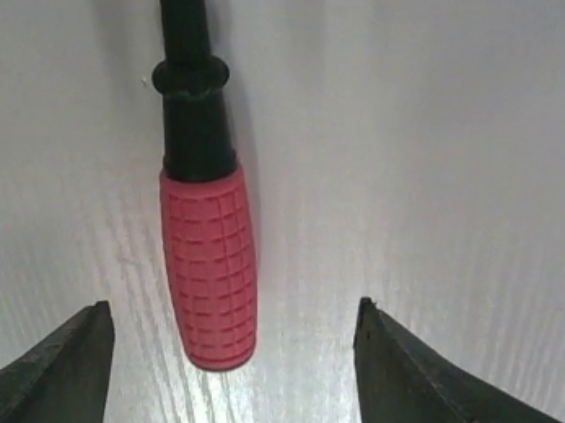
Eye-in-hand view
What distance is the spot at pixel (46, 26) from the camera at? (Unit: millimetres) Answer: 150 millimetres
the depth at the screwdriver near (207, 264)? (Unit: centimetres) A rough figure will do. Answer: 16 centimetres
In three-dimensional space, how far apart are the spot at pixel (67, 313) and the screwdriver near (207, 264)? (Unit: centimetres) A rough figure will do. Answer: 6 centimetres
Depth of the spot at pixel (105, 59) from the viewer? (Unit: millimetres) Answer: 155 millimetres
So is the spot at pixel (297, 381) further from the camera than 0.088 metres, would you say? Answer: yes
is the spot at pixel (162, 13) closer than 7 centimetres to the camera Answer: no
